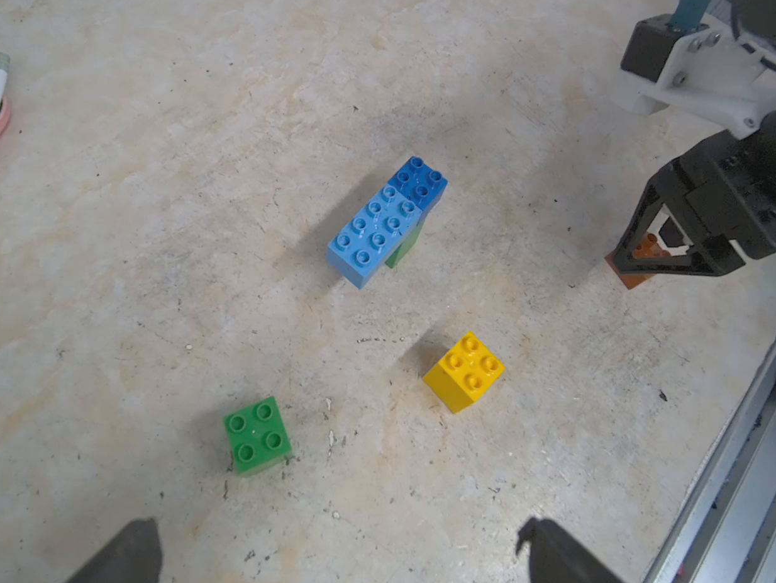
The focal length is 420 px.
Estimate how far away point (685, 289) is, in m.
0.346
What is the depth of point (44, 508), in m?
0.247
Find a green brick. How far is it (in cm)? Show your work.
Pixel: (254, 426)
Endpoints: (230, 445), (284, 427)
Size in pixels = √((284 − 230)² + (445 − 427)²) = 57 px
True size ≈ 3.1 cm
Distance = focal length × true size / size in pixels = 420 × 3.1 / 57 = 22.8 cm
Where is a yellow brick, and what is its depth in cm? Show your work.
Pixel: (463, 374)
Endpoints: (439, 398), (488, 350)
Size in pixels = √((488 − 439)² + (398 − 350)²) = 69 px
True size ≈ 4.4 cm
Distance = focal length × true size / size in pixels = 420 × 4.4 / 69 = 26.8 cm
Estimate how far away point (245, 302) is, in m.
0.307
